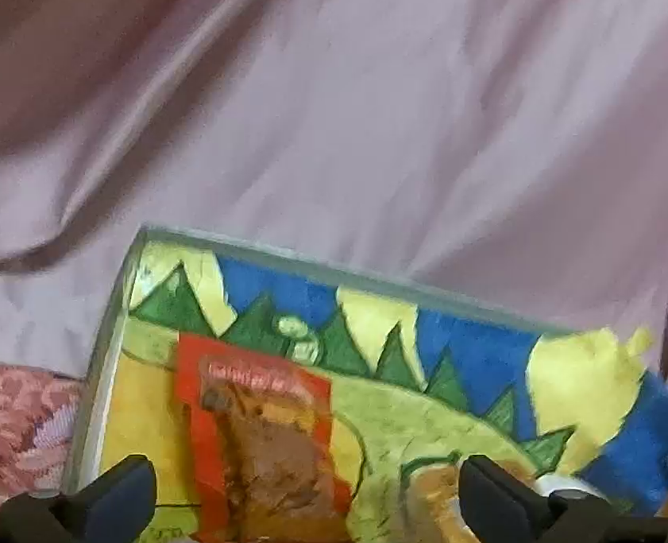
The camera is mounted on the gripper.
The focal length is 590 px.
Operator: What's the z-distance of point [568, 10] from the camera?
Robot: 36.3cm
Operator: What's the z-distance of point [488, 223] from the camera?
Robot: 41.6cm
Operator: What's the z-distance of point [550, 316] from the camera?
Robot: 51.2cm
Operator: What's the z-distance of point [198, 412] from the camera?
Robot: 20.7cm
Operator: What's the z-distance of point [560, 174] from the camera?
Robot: 41.0cm
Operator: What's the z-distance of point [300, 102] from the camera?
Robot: 38.6cm
